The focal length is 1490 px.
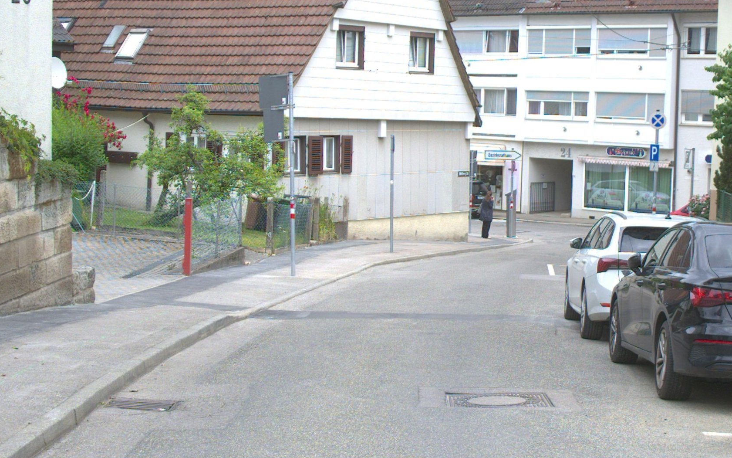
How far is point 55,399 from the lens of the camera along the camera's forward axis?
10440mm

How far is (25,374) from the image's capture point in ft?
38.3

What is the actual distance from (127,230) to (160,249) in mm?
5442

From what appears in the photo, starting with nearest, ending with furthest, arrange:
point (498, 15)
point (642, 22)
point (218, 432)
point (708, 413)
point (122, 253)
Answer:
point (218, 432) < point (708, 413) < point (122, 253) < point (642, 22) < point (498, 15)

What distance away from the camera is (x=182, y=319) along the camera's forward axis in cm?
1701

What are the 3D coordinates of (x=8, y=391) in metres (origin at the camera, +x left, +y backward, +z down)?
(2.53, -10.61, 1.15)

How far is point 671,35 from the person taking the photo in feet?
206

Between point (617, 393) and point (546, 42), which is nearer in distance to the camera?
point (617, 393)

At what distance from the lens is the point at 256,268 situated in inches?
1111

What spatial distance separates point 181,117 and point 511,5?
30.6 m

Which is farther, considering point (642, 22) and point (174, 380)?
point (642, 22)

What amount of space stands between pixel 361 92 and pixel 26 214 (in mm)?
26031

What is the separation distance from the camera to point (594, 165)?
66688mm

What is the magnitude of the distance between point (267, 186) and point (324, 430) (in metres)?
25.8

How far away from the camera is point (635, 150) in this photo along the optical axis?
212 ft

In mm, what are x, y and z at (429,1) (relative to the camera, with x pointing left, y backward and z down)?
(-1853, -43412, -6578)

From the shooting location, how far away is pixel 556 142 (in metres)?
68.1

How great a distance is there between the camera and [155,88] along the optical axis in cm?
4251

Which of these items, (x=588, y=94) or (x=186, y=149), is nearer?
(x=186, y=149)

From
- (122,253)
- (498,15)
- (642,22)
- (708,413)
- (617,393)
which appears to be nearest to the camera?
(708,413)

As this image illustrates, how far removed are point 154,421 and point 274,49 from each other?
102 feet

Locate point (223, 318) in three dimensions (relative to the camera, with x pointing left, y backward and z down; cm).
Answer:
(166, -1742, 104)

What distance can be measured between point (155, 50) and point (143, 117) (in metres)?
2.29
